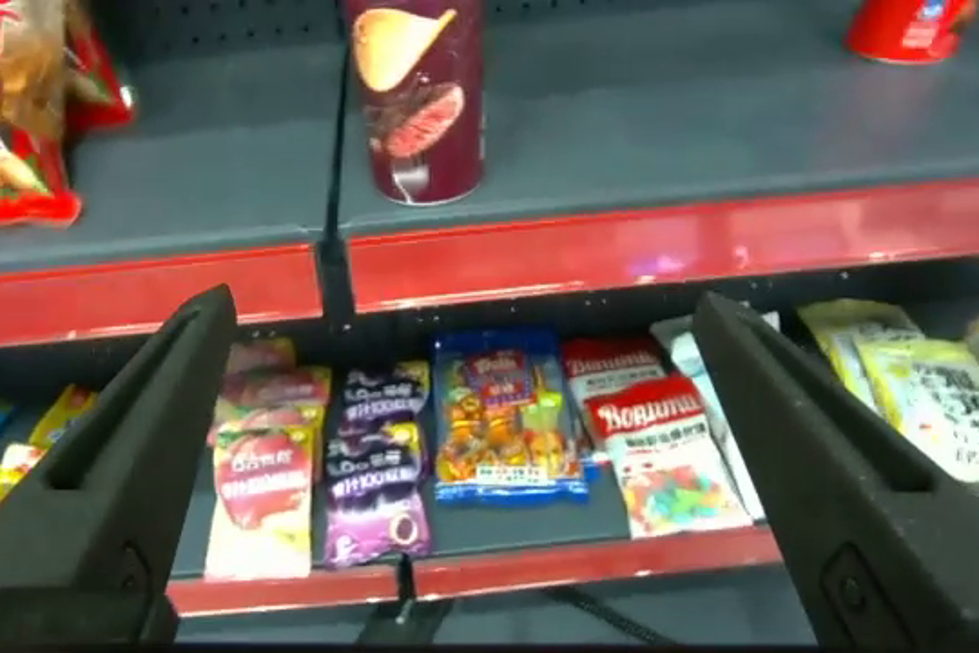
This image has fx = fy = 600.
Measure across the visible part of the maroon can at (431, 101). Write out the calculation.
Real size ≈ 5.8 cm
Edges: (362, 102), (480, 101)
Size in the image = √((480 - 362)² + (102 - 101)²) = 118 px
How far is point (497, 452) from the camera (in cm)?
63.7
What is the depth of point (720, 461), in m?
0.624
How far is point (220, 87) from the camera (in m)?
0.461
